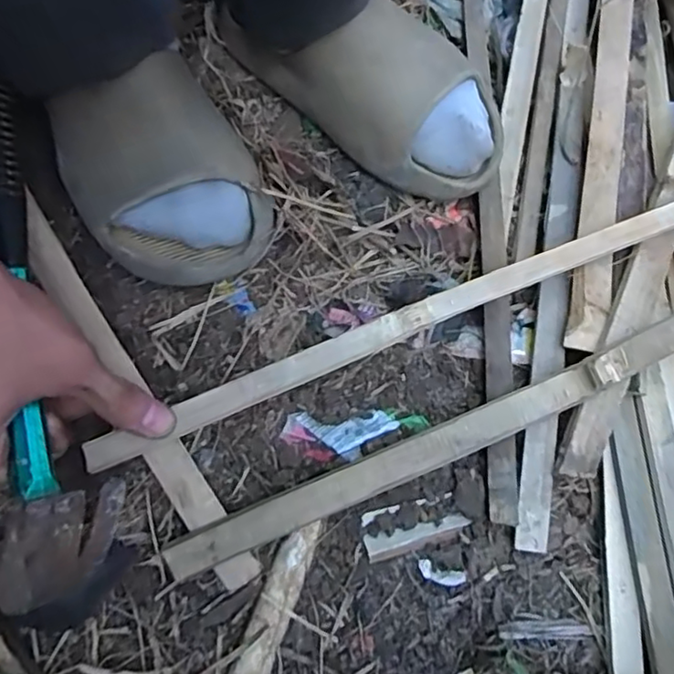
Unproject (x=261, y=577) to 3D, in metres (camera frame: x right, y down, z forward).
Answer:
(-0.038, 0.131, 0.367)

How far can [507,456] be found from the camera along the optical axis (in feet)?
1.175

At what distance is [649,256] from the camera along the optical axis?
368 mm

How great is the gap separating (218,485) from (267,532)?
0.156ft

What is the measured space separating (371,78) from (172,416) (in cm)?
24.6

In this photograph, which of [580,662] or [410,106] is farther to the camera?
[410,106]

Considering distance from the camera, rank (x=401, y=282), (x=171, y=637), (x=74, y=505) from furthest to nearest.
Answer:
1. (x=401, y=282)
2. (x=171, y=637)
3. (x=74, y=505)

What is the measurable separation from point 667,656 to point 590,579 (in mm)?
49

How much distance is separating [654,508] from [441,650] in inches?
5.50

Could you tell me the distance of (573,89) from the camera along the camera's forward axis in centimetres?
43.0

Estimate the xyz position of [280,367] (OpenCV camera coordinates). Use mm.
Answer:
(-30, 16, 367)

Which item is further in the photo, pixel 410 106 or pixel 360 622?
pixel 410 106

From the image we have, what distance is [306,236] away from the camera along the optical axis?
0.422 metres

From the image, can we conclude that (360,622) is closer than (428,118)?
Yes

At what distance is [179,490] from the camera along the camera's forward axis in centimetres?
37.1

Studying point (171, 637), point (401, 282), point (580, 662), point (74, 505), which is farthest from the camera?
point (401, 282)

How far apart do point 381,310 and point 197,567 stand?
182 millimetres

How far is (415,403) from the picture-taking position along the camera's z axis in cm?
39.0

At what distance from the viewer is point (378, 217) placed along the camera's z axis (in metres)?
0.435

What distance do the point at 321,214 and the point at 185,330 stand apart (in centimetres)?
11.7

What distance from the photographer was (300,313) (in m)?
0.413

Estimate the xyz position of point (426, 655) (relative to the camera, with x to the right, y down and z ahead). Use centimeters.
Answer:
(5.0, 16.6, 34.2)

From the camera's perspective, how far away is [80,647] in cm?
37.5
